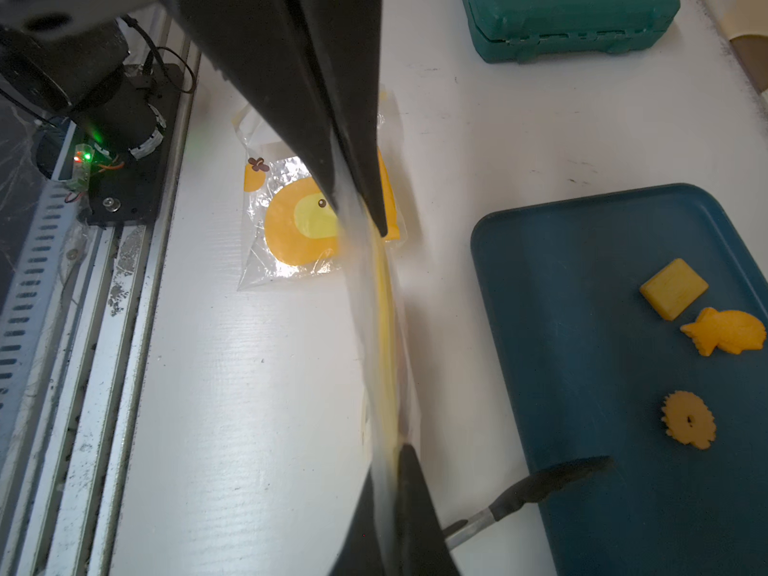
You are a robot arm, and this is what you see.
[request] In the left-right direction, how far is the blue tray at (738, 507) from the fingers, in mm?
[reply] right 269 mm
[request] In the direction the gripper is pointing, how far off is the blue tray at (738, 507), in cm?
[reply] 9.0 cm
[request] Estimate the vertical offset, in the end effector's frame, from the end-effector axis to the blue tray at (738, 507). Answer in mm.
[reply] down 170 mm
